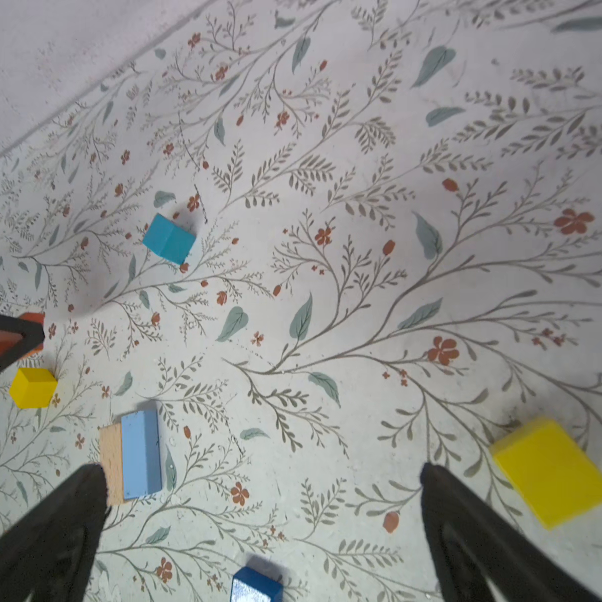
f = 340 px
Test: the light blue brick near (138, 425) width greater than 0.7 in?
Yes.
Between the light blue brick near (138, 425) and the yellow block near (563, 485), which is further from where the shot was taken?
The light blue brick.
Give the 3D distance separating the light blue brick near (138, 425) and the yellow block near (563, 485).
10.6 in.
